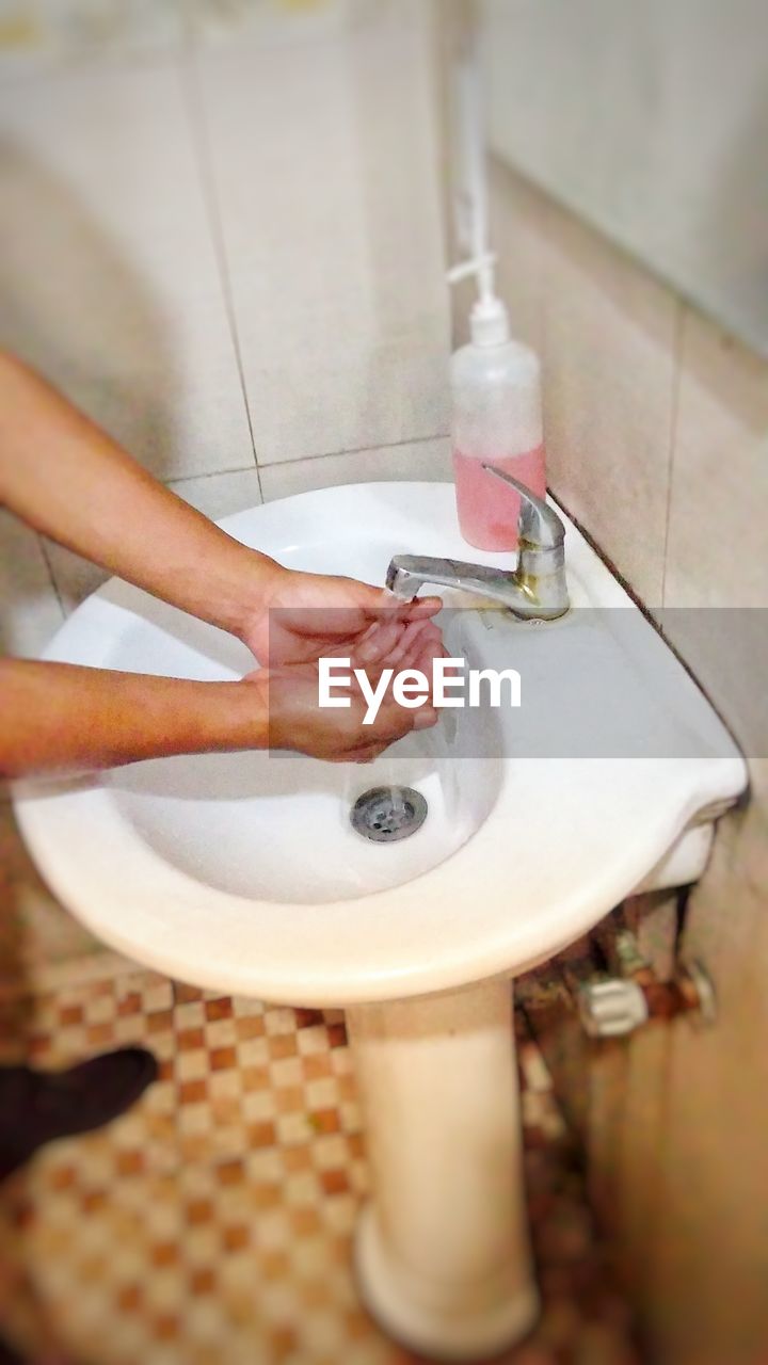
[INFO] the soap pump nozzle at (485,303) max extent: 64 millimetres
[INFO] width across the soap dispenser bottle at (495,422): 69 millimetres
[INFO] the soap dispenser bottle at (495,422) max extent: 216 millimetres
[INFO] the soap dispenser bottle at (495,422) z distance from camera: 1124 millimetres
